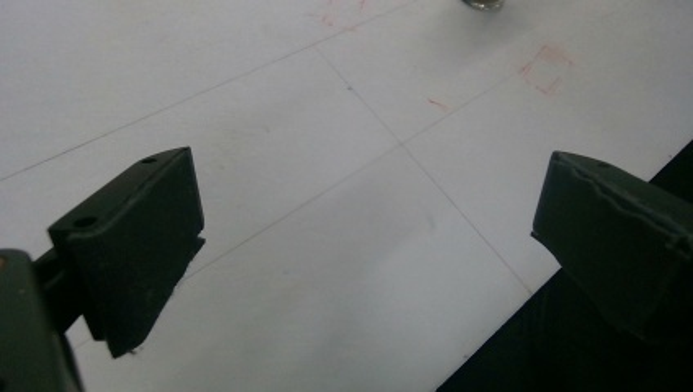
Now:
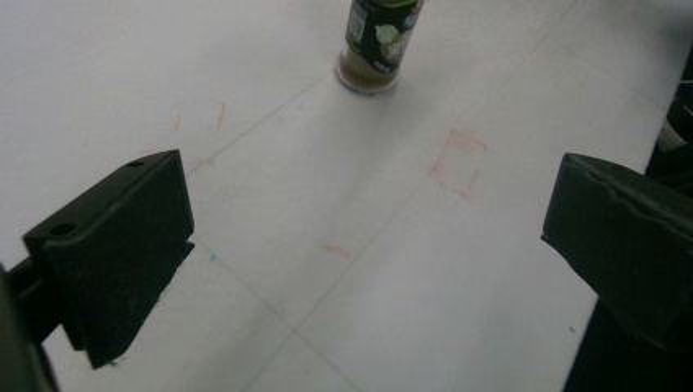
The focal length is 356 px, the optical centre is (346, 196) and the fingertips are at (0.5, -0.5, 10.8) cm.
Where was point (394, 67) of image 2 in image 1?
out of view
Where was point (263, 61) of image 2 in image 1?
out of view
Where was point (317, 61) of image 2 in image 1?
out of view
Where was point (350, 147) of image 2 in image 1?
[457, 41]
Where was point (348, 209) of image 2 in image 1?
[450, 81]
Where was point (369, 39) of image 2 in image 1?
out of view
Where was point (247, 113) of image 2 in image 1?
[382, 3]
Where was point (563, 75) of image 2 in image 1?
[661, 21]
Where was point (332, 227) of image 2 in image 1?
[437, 90]
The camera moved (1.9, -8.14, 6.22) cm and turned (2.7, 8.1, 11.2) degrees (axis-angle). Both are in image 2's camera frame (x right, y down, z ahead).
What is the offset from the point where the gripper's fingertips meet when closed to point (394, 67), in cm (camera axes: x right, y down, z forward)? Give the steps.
Same point in image 1: out of view, so can't triangulate
Depth ~ 21.4 cm
Right of the camera = (x - centre x) * depth / focal length = (394 - 346) * 21.4 / 356 = 2.9 cm
Down from the camera = (y - centre y) * depth / focal length = (67 - 196) * 21.4 / 356 = -7.8 cm
From the fingertips = (right, down, depth) - fingertips = (2.9, -7.8, 21.4) - (0.5, -0.5, 10.8) = (2.4, -7.3, 10.6) cm
Between the fingers? no
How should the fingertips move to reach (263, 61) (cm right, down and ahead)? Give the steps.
Same point in image 1: out of view, so can't triangulate
Depth ~ 22.8 cm
Right of the camera = (x - centre x) * depth / focal length = (263 - 346) * 22.8 / 356 = -5.3 cm
Down from the camera = (y - centre y) * depth / focal length = (61 - 196) * 22.8 / 356 = -8.6 cm
From the fingertips = (right, down, depth) - fingertips = (-5.3, -8.6, 22.8) - (0.5, -0.5, 10.8) = (-5.8, -8.1, 12.0) cm
Between the fingers? no
